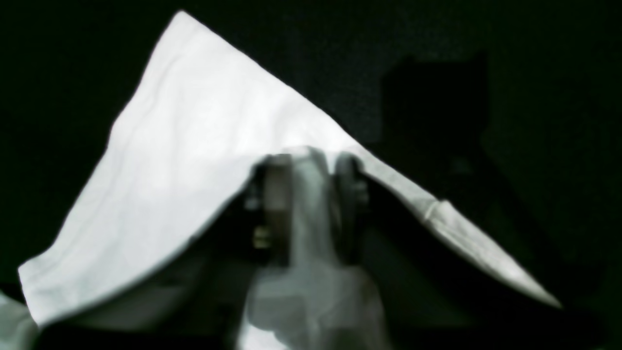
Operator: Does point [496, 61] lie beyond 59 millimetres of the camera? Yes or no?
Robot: Yes.
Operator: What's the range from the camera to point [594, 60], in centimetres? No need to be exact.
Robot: 10 centimetres.
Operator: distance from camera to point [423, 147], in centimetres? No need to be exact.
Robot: 11 centimetres.
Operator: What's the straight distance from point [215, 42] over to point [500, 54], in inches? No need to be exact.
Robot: 5 inches.
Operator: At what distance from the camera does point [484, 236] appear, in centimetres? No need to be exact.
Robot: 10 centimetres.
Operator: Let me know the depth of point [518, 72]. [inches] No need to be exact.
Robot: 4 inches.
